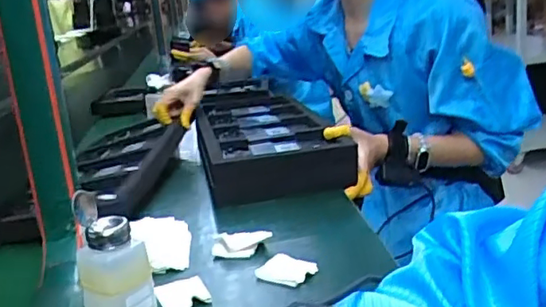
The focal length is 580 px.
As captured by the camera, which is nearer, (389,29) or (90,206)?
(90,206)

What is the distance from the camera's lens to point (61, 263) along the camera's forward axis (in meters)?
0.645

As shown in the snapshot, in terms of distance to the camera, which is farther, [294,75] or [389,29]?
[294,75]

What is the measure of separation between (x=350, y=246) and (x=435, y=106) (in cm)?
34.7

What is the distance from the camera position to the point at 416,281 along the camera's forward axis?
1.212ft

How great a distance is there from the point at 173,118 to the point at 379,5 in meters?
0.418

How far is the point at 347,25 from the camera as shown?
37.22 inches

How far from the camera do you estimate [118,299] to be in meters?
0.526

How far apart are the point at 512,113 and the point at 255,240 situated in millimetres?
470

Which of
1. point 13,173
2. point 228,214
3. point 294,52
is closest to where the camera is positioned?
point 228,214

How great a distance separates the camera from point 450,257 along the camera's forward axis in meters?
0.376

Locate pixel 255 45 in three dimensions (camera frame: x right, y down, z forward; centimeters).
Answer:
(-3.3, -21.0, 113.7)

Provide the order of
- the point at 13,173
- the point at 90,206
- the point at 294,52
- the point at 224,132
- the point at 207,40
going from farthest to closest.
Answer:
the point at 207,40 > the point at 13,173 > the point at 294,52 > the point at 224,132 > the point at 90,206

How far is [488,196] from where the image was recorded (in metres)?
1.057

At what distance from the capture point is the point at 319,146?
84.6 cm

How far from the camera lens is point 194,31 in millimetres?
2013

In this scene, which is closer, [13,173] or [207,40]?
[13,173]

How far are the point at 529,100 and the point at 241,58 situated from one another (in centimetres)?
53.3

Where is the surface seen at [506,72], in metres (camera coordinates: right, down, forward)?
(0.354, -0.122, 0.884)

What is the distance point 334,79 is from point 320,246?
0.427 m

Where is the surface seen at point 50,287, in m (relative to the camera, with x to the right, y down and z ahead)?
(-0.234, 0.141, 0.613)

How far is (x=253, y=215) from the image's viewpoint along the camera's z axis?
78.5cm

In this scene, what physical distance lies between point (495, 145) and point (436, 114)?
0.101 metres
